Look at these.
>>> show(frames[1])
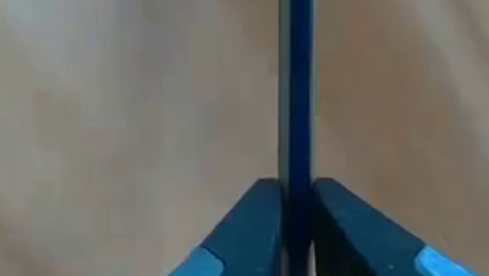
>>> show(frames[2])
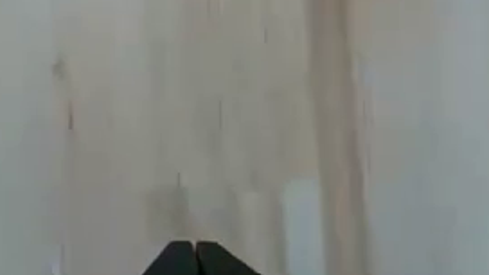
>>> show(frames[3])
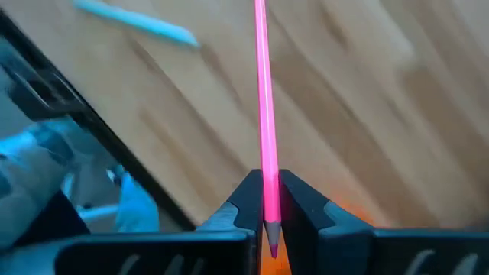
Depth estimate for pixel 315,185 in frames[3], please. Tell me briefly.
Roughly 28.2 centimetres from the viewpoint.
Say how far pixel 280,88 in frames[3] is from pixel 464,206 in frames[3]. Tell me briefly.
About 24.4 centimetres apart.
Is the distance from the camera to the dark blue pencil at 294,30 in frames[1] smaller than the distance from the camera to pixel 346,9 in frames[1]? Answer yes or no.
Yes
